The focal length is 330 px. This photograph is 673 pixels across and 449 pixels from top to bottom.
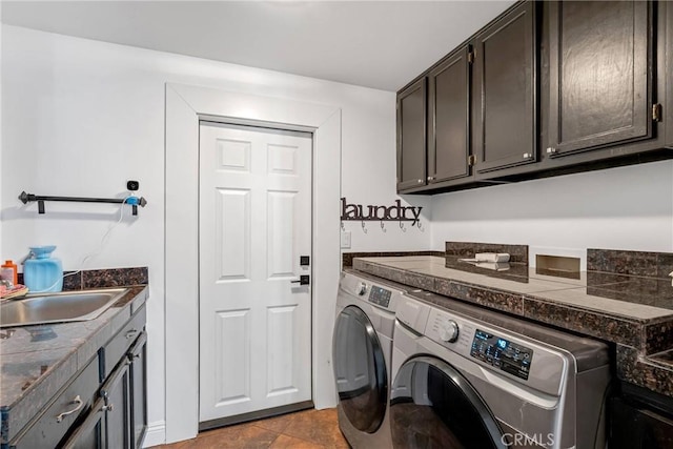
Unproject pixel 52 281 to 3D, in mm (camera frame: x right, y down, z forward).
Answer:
(-1419, 283, 1623)

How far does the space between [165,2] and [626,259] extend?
2360 mm

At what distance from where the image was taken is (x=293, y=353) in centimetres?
230

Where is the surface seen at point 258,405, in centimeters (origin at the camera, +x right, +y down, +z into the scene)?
(-53, 122, 220)

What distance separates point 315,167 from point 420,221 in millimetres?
943

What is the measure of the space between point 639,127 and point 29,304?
2.52 meters

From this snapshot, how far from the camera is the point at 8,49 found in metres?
1.67

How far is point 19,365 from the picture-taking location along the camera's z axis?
77cm

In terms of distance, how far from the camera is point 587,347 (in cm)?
74

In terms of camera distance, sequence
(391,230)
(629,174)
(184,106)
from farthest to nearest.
(391,230) → (184,106) → (629,174)

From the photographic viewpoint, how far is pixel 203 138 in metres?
2.09

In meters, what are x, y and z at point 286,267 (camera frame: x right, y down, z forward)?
(-0.35, 0.30, 2.29)

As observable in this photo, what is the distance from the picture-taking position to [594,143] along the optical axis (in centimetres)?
121

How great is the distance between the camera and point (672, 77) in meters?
1.00

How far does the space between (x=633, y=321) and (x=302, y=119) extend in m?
1.98

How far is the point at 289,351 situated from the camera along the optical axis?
2.29 m

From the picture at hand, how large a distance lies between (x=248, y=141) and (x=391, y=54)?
3.48 ft

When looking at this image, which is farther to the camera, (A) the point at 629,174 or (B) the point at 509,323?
(A) the point at 629,174

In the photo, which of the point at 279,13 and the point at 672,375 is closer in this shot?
the point at 672,375

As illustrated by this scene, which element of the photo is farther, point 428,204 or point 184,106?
point 428,204

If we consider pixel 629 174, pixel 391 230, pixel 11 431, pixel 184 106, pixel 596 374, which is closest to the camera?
pixel 11 431

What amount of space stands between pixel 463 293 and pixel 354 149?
4.91 feet

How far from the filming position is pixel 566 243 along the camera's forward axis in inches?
65.3
